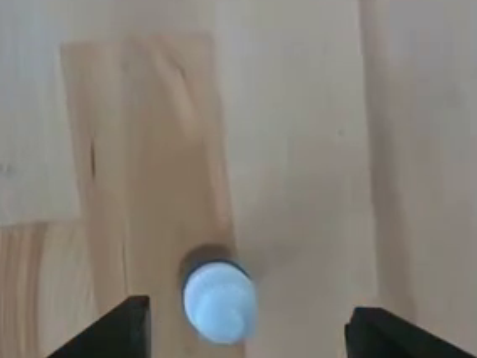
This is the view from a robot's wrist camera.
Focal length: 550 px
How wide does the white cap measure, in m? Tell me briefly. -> About 0.018 m across.
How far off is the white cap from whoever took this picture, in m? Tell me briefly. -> 0.125 m.
